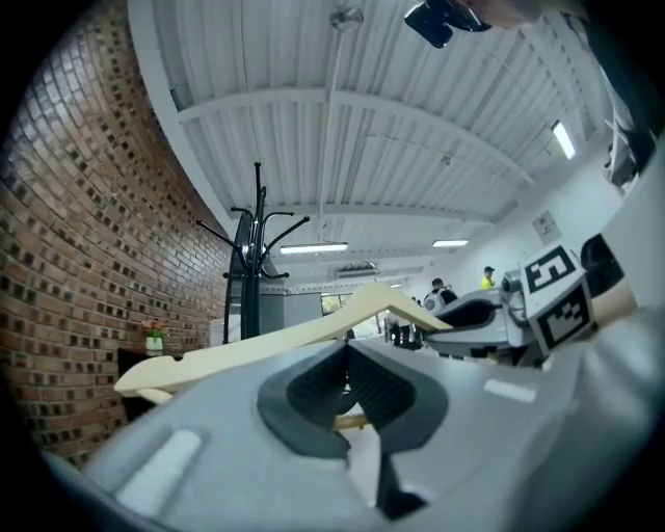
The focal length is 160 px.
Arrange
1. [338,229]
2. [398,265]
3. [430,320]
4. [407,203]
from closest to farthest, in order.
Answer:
[430,320], [407,203], [338,229], [398,265]

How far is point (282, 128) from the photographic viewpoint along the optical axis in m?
1.143

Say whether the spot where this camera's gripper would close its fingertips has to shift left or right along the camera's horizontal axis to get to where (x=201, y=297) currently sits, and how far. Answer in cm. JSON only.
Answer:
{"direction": "left", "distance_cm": 130.7}

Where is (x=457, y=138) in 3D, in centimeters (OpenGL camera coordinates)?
(138.9, 148.1, -127.3)

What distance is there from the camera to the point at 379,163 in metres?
1.645

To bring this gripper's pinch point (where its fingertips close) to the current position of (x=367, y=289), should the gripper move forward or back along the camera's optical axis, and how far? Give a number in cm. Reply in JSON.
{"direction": "forward", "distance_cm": 7.9}

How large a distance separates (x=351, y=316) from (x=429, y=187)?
261.7 cm

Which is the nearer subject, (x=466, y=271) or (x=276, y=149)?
(x=276, y=149)

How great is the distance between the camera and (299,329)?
118mm

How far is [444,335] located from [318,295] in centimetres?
210.6

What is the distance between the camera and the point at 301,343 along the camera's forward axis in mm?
109

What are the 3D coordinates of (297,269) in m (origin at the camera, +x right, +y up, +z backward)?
(-1.060, -0.136, -3.887)

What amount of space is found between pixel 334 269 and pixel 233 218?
8.734ft

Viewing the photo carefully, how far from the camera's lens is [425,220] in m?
2.821

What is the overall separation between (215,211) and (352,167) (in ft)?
5.476

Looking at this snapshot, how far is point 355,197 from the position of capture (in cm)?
214.7

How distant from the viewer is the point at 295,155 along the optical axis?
1436mm

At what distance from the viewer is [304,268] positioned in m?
3.942

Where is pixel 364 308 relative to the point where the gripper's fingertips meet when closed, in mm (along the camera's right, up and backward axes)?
(18, 7, -53)

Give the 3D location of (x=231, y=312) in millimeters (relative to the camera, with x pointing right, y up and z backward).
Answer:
(-356, -158, -443)

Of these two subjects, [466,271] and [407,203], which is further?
[466,271]

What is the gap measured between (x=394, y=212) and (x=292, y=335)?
8.407 feet

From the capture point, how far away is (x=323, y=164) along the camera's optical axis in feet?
4.902

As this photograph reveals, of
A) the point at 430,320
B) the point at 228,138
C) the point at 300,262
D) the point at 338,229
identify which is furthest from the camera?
the point at 300,262

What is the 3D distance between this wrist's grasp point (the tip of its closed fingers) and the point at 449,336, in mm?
136

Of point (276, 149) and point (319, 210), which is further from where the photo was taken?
point (319, 210)

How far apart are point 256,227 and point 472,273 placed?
15.668 ft
